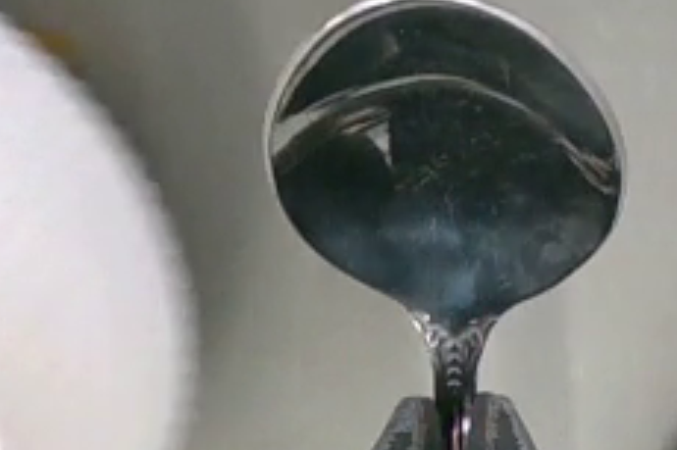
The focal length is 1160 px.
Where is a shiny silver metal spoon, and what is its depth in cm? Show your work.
Pixel: (445, 163)
Edge pixels: (347, 273), (601, 102)
Size in pixels = √((601 − 347)² + (273 − 102)²) = 306 px
Actual size ≈ 3.6 cm
Distance = focal length × actual size / size in pixels = 1160 × 3.6 / 306 = 13.6 cm
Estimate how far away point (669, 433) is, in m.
0.244
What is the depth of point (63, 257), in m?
0.169
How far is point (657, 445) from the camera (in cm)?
24.5
